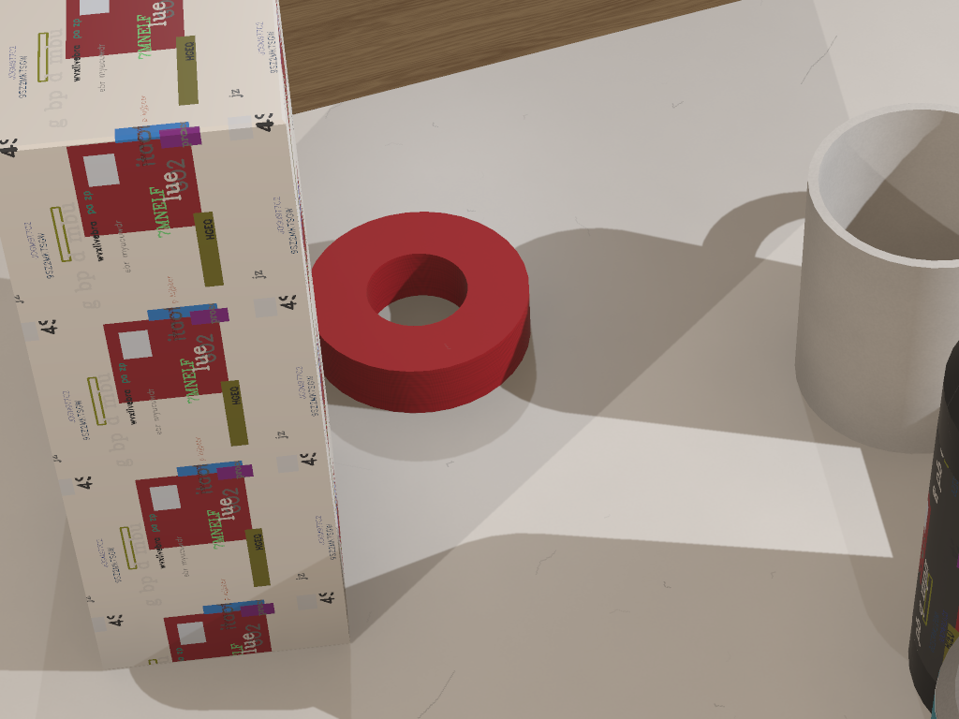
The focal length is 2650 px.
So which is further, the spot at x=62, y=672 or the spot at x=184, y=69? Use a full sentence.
Comparing the spot at x=184, y=69 and the spot at x=62, y=672, the more distant object is the spot at x=62, y=672.
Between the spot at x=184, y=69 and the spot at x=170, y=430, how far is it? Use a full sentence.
The spot at x=184, y=69 lies at a distance from the spot at x=170, y=430 of about 4.2 inches.
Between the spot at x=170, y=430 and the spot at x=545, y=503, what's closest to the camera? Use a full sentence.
Between the spot at x=170, y=430 and the spot at x=545, y=503, the lens is nearest to the spot at x=170, y=430.
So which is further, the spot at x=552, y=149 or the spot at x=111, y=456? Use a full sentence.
Depth comparison of the spot at x=552, y=149 and the spot at x=111, y=456: the farther is the spot at x=552, y=149.
